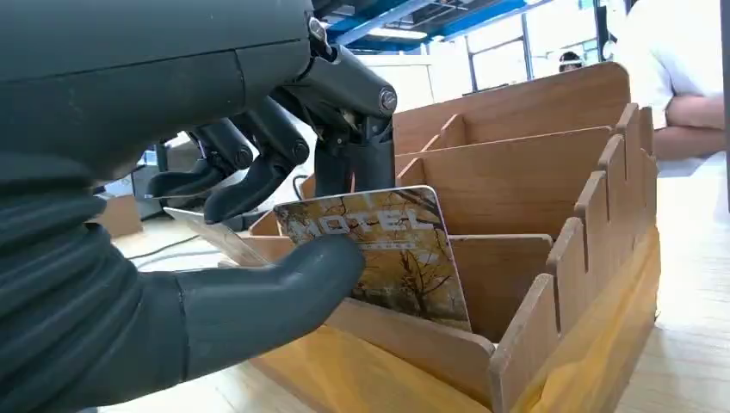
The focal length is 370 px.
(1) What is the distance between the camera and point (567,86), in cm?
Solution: 20.7 cm
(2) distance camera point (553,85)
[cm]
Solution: 21.2 cm
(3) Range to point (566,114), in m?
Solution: 0.211 m
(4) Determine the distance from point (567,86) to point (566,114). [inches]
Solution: 0.6 in
